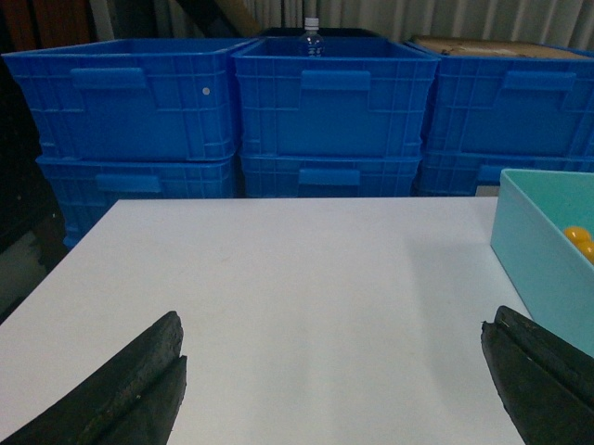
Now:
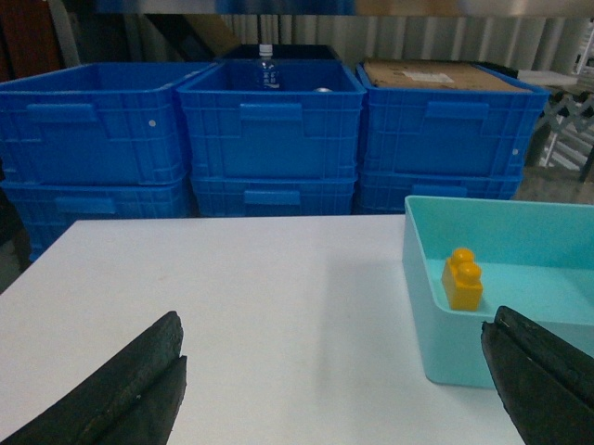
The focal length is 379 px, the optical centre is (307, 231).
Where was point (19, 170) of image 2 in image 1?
[58, 144]
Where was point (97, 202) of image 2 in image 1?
[142, 180]
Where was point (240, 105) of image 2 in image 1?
[302, 72]
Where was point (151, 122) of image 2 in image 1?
[205, 90]
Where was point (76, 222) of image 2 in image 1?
[119, 201]
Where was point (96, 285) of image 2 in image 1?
[151, 267]
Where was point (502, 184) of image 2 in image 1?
[581, 164]
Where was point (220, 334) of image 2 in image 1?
[304, 321]
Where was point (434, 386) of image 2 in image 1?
hidden
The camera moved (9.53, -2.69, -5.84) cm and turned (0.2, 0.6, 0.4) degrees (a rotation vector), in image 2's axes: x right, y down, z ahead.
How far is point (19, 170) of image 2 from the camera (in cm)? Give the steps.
Match in image 1: (58, 144)
Lens distortion: small
With the camera's turn undone = (58, 144) rotated by (-0.2, -0.6, -0.4) degrees = (52, 147)
Disparity in x = 52 − 19 = 33 px
Pixels from centre = 52 − 307 = -255 px
Depth = (focal length × move right − pixels from centre × move ahead) / disparity = (379 × 9.53 − (-255) × (-5.84)) / 33 = (3611.87 − 1489.2) / 33 = 2122.67 / 33 = 64.3 cm
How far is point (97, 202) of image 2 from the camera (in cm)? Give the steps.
Match in image 1: (142, 180)
Lens distortion: small
With the camera's turn undone = (142, 180) rotated by (-0.2, -0.6, -0.4) degrees = (137, 182)
Disparity in x = 137 − 97 = 40 px
Pixels from centre = 137 − 307 = -170 px
Depth = (focal length × move right − pixels from centre × move ahead) / disparity = (379 × 9.53 − (-170) × (-5.84)) / 40 = (3611.87 − 992.8) / 40 = 2619.07 / 40 = 65.5 cm
